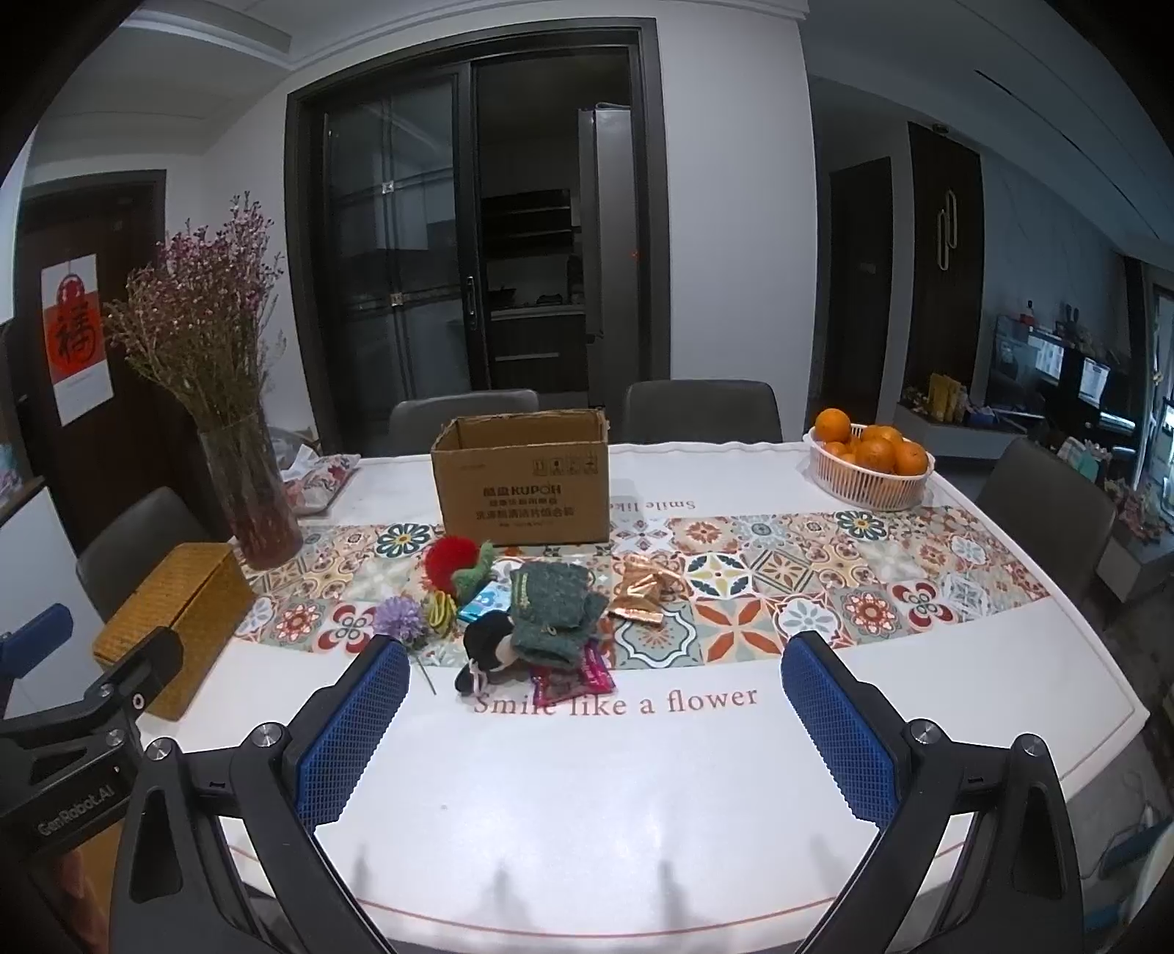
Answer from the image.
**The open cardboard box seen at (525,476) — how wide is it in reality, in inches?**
9.0 inches

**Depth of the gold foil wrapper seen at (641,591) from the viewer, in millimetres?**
493 millimetres

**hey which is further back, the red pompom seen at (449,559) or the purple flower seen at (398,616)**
the red pompom

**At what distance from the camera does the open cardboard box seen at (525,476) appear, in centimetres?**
57.1 centimetres

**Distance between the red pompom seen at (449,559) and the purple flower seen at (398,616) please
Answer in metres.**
0.097 metres

